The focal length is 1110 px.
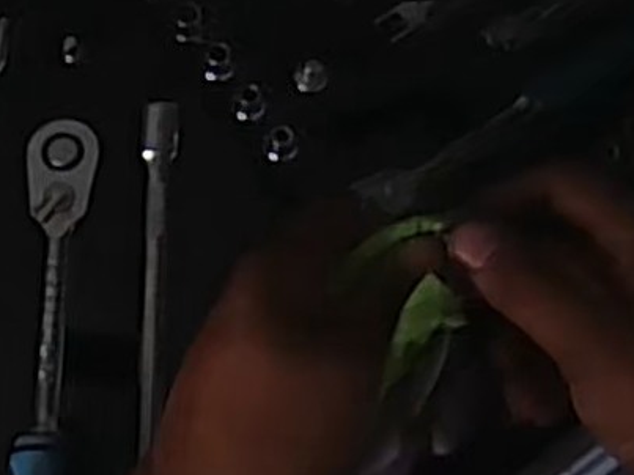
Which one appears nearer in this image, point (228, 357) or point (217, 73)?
point (228, 357)

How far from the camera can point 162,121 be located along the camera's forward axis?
50.4 centimetres

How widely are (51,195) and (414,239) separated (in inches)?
7.12

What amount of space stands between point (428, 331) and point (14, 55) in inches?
9.95

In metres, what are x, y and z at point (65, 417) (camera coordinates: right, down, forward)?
(-0.104, 0.074, 0.454)

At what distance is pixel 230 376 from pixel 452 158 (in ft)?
0.650

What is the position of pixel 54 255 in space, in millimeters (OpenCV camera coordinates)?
(-115, 8, 479)

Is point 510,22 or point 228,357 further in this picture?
point 510,22

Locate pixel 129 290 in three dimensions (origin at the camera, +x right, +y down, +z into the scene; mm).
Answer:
(-82, 23, 480)

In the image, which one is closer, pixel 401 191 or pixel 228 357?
pixel 228 357

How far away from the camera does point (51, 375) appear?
1.510 ft

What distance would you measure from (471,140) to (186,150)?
0.429ft

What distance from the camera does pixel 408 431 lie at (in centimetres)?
37.6

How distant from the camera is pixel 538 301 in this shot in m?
0.371

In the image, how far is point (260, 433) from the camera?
349 mm

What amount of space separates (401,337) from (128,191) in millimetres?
176

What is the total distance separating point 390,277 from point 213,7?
0.200 metres

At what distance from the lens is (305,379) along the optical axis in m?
0.355

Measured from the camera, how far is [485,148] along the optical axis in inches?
20.23

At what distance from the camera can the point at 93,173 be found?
19.34 inches

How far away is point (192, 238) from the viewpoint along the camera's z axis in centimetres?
49.1
